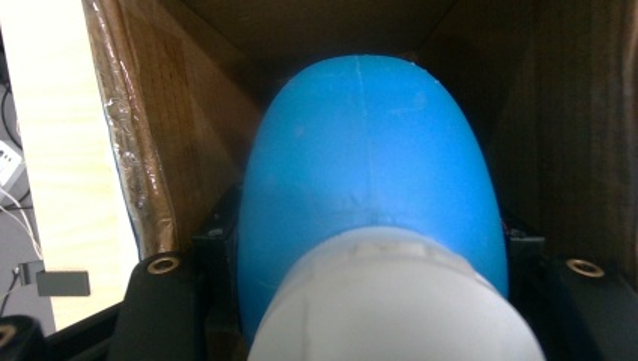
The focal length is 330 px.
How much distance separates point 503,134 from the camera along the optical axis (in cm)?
10.5

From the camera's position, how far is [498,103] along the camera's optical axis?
4.15 inches

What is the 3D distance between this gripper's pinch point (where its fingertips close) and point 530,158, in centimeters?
5.6

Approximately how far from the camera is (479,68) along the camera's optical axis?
0.380 feet

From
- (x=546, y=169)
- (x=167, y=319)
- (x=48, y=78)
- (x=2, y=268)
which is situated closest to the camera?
(x=167, y=319)

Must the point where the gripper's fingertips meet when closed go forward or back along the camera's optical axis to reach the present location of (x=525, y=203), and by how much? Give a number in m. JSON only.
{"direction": "back", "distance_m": 0.029}

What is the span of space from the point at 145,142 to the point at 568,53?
0.09 metres

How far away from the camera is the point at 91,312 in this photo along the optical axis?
0.901 ft

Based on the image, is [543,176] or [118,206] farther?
[118,206]

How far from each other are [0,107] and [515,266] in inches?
51.88

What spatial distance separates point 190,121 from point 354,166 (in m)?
0.05

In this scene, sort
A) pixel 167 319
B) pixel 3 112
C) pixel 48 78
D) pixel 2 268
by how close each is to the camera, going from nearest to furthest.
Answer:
pixel 167 319 → pixel 48 78 → pixel 3 112 → pixel 2 268

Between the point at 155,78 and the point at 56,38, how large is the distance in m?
0.26

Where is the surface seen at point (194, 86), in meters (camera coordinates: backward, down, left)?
(-0.092, -0.027, 0.035)

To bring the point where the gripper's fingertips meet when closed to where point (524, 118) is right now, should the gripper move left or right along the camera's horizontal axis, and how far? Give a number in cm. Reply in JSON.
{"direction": "right", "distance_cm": 4.9}

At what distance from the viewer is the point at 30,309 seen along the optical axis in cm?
101.5

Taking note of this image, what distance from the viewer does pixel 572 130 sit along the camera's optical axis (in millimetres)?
75

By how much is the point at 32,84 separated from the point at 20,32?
1.58 inches

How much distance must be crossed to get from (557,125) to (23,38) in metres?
0.35

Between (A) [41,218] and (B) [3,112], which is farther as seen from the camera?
(B) [3,112]

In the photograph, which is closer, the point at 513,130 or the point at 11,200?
the point at 513,130

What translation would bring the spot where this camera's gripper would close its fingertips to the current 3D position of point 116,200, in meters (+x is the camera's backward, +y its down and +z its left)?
(-0.147, 0.008, 0.172)

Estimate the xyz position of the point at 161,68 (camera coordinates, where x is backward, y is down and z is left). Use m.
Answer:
(-0.076, -0.026, 0.037)

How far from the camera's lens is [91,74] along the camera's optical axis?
25.0 centimetres

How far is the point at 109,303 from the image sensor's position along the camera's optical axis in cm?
27.3

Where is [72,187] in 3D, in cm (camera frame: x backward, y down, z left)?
(-26.3, 0.5, 20.0)

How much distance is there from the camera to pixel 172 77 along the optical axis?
80 millimetres
